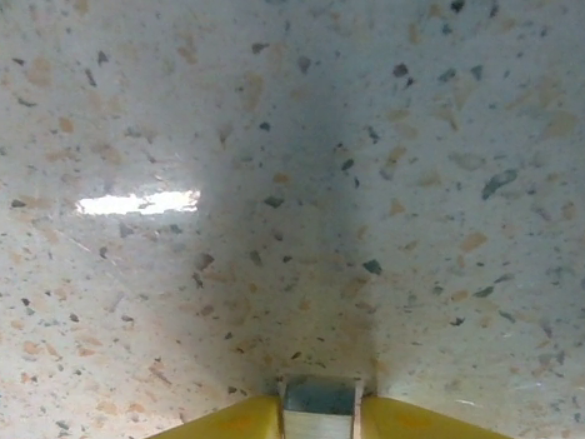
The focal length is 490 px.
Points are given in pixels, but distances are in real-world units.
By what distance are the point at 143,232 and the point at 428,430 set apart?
5.3 centimetres

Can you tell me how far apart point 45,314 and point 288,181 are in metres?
0.051

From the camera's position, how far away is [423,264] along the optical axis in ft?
0.236

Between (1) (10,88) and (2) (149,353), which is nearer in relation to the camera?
(1) (10,88)

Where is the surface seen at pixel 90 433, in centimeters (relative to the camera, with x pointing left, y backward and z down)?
(4.2, -10.3, 4.5)

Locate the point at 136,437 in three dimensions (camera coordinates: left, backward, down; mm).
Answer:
(32, -101, 45)

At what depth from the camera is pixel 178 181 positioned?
0.231ft

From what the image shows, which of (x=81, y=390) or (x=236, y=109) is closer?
(x=236, y=109)

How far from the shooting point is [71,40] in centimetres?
6.2

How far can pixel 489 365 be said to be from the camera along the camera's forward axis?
80 mm

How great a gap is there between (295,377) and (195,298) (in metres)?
0.023

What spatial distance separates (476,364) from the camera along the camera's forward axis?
0.263ft

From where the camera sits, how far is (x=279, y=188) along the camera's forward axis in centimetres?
6.9

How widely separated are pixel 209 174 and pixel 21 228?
0.108 feet

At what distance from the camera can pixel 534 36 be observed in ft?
0.181

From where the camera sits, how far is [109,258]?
79 millimetres

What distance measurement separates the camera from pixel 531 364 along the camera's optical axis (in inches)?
3.10

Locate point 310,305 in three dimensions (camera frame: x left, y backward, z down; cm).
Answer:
(-0.3, -7.8, 1.4)
